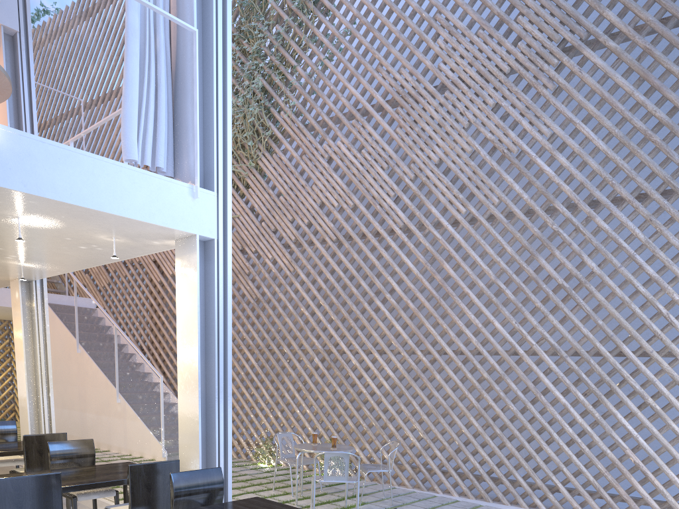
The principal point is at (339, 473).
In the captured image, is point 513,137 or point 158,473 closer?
point 158,473

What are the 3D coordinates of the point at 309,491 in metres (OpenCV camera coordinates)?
(-0.19, 0.11, 3.45)

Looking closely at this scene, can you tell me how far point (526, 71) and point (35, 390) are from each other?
3392mm

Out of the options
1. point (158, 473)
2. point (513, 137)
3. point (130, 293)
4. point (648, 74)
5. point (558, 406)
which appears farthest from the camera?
point (130, 293)

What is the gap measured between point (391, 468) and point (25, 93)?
3.00 metres

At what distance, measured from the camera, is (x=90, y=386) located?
480 centimetres

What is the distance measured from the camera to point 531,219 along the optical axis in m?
3.06

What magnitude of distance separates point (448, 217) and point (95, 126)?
2.90 meters

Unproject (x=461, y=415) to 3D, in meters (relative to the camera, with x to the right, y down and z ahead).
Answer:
(0.77, -0.37, 3.46)

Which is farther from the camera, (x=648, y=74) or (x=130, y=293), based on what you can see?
(x=130, y=293)

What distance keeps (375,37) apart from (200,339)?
8.91 ft

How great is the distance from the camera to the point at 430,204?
3338mm

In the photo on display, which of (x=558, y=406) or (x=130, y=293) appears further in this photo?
(x=130, y=293)

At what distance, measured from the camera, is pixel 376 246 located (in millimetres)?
3587

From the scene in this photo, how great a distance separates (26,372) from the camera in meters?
3.34

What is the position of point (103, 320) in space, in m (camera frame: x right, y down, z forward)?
(-2.35, -1.52, 5.42)

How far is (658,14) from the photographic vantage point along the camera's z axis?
2610mm

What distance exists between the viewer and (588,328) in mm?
3944

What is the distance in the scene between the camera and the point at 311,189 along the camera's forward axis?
12.6 feet

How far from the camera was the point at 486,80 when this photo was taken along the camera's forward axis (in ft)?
10.2

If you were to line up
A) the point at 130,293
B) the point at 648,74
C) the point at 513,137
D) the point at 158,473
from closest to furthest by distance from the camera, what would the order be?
the point at 158,473 → the point at 648,74 → the point at 513,137 → the point at 130,293

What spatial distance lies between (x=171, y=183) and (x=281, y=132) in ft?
8.40

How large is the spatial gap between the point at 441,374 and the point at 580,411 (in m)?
1.23
